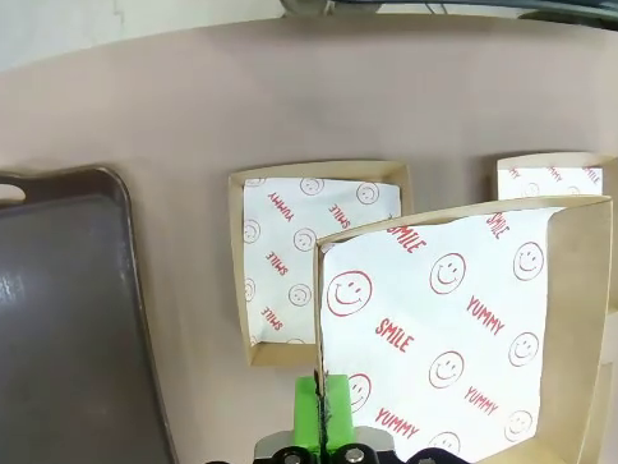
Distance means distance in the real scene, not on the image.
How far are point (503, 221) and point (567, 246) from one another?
0.034 metres

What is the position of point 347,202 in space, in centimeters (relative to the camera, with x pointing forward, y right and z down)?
(35.6, 3.0, -2.3)

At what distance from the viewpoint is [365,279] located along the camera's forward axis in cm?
15.6

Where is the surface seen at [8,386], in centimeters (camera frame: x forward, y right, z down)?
(34.4, -27.7, 13.5)

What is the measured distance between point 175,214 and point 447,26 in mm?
275

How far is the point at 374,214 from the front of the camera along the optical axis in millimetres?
358

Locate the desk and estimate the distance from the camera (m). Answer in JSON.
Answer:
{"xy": [184, 114], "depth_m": 0.349}

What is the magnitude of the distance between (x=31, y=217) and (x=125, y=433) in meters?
0.201

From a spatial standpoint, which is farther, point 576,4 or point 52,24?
point 52,24

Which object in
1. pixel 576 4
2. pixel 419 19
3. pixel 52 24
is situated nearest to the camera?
pixel 576 4

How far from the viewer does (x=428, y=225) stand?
6.38 inches

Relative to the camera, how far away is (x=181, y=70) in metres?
0.346

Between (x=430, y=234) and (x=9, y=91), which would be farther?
(x=9, y=91)

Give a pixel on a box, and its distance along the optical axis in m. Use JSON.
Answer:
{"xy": [451, 331], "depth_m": 0.173}

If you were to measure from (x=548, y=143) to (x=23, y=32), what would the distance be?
1.321m

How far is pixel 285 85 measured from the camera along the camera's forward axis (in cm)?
35.4

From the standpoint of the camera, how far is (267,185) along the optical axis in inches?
13.88

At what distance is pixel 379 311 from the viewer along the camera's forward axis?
160 mm

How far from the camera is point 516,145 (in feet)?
1.222
